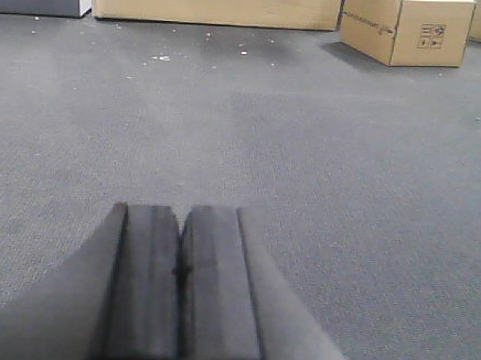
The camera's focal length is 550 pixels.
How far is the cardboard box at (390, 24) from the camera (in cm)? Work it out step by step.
Actual size ≈ 18.4 cm
Edge pixels: (342, 15), (465, 39)
Size in the image = sqrt((465 - 342)^2 + (39 - 15)^2) = 125 px
Depth = focal length * actual size / size in the image = 550 * 18.4 / 125 = 81.0 cm
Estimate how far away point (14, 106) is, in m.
0.56
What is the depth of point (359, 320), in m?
0.30
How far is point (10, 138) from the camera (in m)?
0.49
